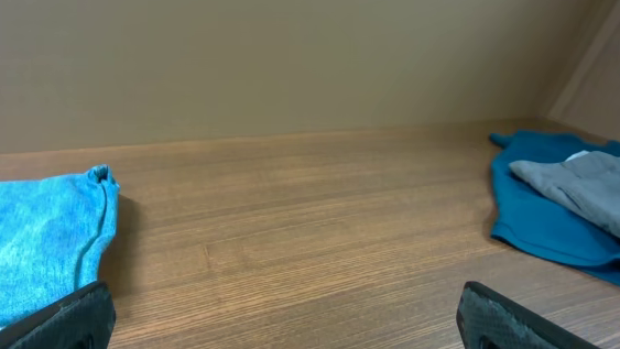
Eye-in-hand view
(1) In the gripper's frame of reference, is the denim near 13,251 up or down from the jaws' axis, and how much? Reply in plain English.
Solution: For the arm to point straight at the denim near 13,251, its up/down shift in the gripper frame is 0.114 meters down.
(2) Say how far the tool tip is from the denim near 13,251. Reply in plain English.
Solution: Right now, the denim near 13,251 is 0.303 meters from the gripper tips.
